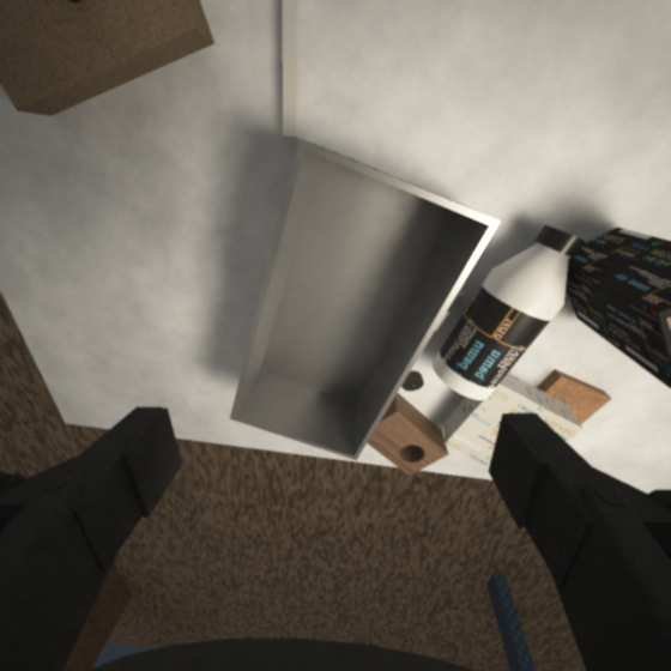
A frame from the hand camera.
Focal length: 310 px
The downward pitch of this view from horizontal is 60 degrees.
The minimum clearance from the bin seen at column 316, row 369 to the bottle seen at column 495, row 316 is 0.039m.
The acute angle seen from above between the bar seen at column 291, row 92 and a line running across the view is 86 degrees.
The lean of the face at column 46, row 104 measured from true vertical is 1 degree.
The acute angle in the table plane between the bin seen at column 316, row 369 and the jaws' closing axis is 70 degrees.
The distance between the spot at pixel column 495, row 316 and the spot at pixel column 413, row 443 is 0.173m.
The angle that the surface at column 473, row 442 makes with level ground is 13 degrees.
